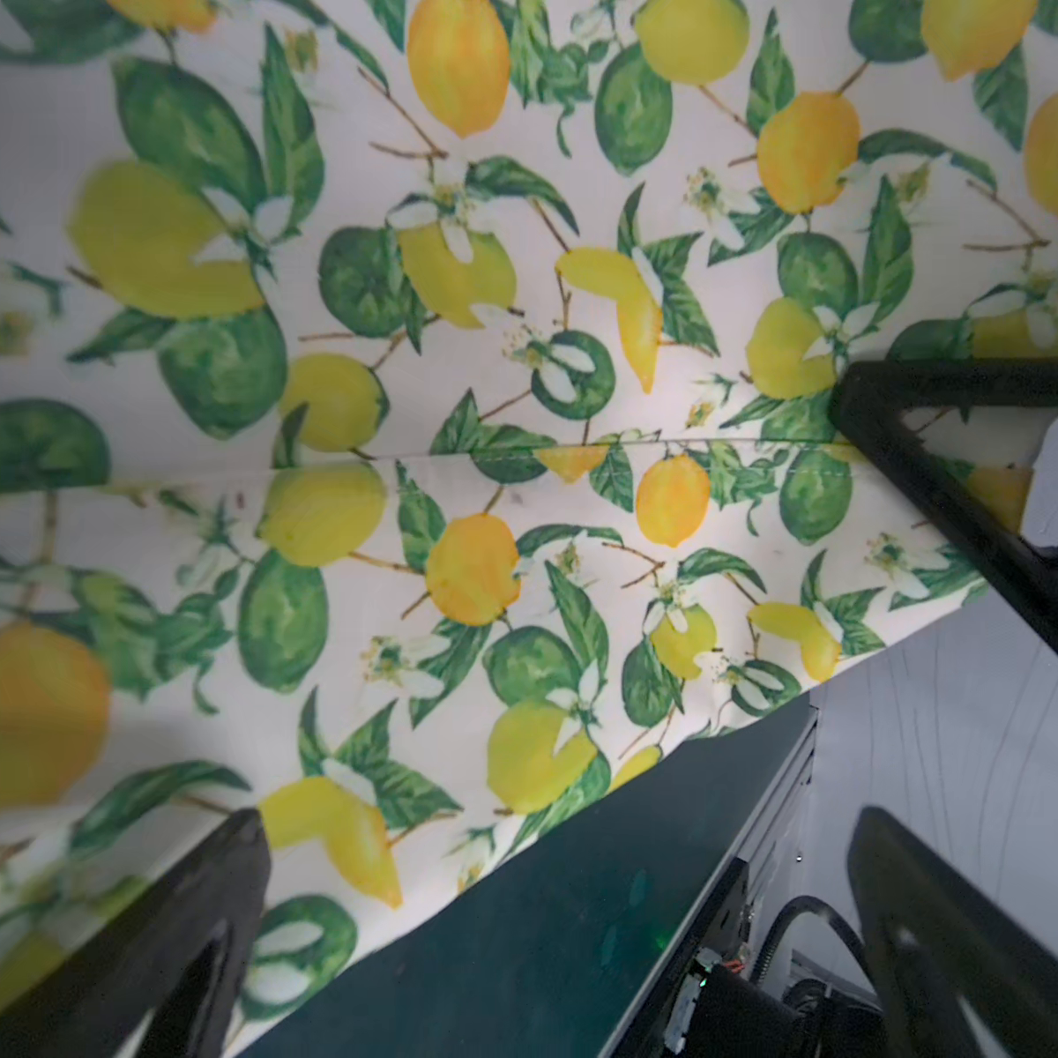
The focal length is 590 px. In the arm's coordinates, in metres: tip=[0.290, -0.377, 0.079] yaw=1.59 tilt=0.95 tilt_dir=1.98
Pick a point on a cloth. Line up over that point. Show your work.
Cloth: pixel (286, 354)
Going straight down, the gripper lands at: (375, 758)
Error right in the picture: about -0.012 m
Error up in the picture: about 0.074 m
Picture right, in the arm's axes = (cos(yaw), sin(yaw)) = (cos(1.59), sin(1.59)) = (-0.019, 1.000)
Picture up, in the arm's axes = (-sin(yaw), cos(yaw)) = (-1.000, -0.019)
Move = error right * picture right + error up * picture up = -0.012 * (-0.019, 1.000) + 0.074 * (-1.000, -0.019) = (-0.074, -0.013) m
Goal = tip + move = (0.290, -0.377) + (-0.074, -0.013) = (0.216, -0.390) m
Length of the move = sqrt((-0.074)^2 + (-0.013)^2) = 0.075 m
Already lined up (within 0.02 m)? 0.075 >= 0.02, so no
